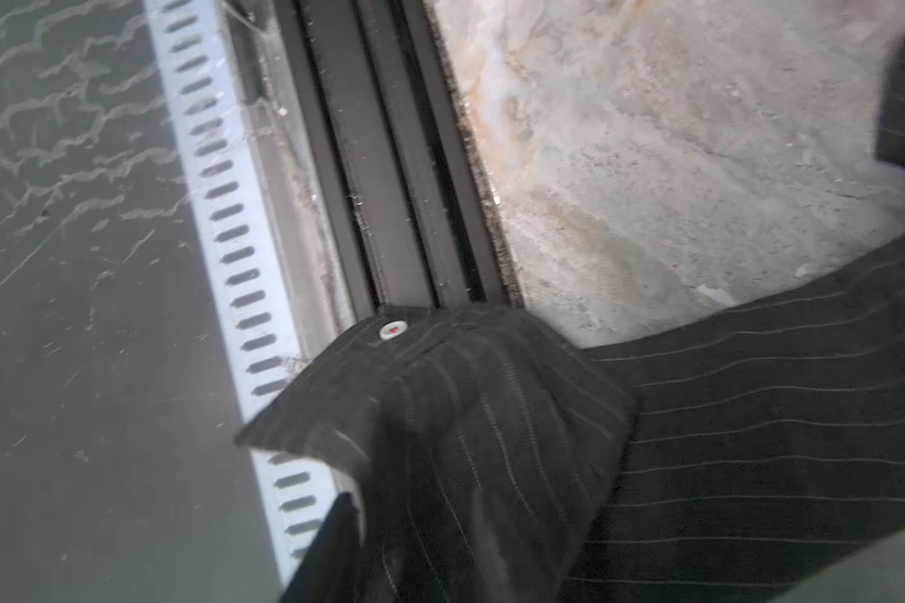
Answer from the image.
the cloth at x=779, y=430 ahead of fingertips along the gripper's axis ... 52 mm
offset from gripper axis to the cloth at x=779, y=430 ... 138 mm right, 32 mm down
